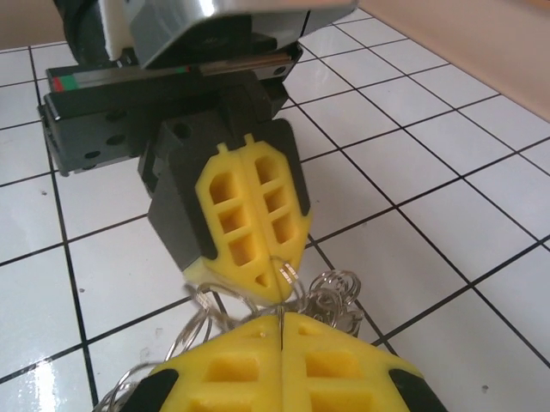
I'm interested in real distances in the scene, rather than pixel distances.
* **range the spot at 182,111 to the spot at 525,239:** 0.355 m
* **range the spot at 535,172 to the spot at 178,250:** 0.437 m
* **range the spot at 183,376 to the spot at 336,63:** 0.556 m
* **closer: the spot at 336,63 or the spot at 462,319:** the spot at 462,319
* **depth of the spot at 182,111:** 0.120 m
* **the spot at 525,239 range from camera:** 0.330 m
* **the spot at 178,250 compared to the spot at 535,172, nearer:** the spot at 178,250
